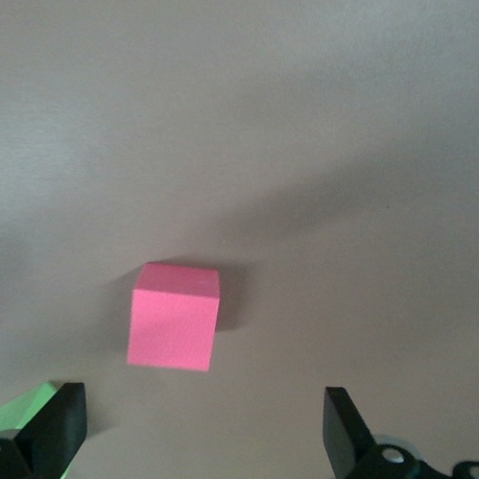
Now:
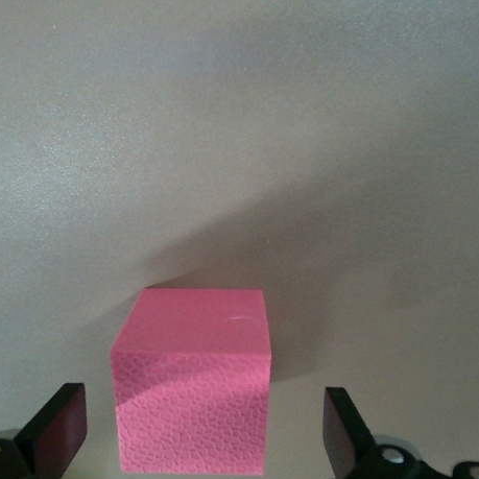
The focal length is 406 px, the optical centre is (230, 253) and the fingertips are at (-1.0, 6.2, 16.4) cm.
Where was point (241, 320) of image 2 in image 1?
[204, 284]
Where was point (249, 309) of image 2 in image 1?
[210, 279]
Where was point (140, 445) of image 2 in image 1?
[142, 345]
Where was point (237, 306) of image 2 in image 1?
[202, 277]
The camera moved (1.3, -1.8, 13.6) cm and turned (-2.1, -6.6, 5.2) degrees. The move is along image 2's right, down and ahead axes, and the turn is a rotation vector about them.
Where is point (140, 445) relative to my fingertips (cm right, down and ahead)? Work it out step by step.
In image 1: (142, 345)
Lens distortion: small
With the camera's turn undone = (142, 345) rotated by (2.1, 6.6, -5.2) degrees = (198, 333)
Parallax in y = 333 - 445 = -112 px
Pixels from centre = 333 - 253 = 80 px
Depth = (focal length × move down - pixels from centre × move ahead) / parallax = (406 × (-1.8) - 80 × 13.6) / (-112) = (-730.8 - 1088) / (-112) = -1818.8 / (-112) = 16.2 cm
Right of the camera = (x - centre x) × depth / focal length = (140 - 230) × 16.2 / 406 = -3.6 cm
Down from the camera = (y - centre y) × depth / focal length = (445 - 253) × 16.2 / 406 = 7.7 cm
From the fingertips = (right, down, depth) - fingertips = (-3.6, 7.7, 16.2) - (-1.0, 6.2, 16.4) = (-2.6, 1.5, -0.2) cm
Between the fingers? maybe
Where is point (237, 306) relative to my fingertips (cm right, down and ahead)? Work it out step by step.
In image 1: (202, 277)
Lens distortion: small
With the camera's turn undone = (202, 277) rotated by (2.1, 6.6, -5.2) degrees = (250, 262)
Parallax in y = 262 - 306 = -44 px
Pixels from centre = 262 - 253 = 9 px
Depth = (focal length × move down - pixels from centre × move ahead) / parallax = (406 × (-1.8) - 9 × 13.6) / (-44) = (-730.8 - 122.4) / (-44) = -853.2 / (-44) = 19.4 cm
Right of the camera = (x - centre x) × depth / focal length = (237 - 230) × 19.4 / 406 = 0.3 cm
Down from the camera = (y - centre y) × depth / focal length = (306 - 253) × 19.4 / 406 = 2.5 cm
From the fingertips = (right, down, depth) - fingertips = (0.3, 2.5, 19.4) - (-1.0, 6.2, 16.4) = (1.3, -3.7, 3.0) cm
Between the fingers? no
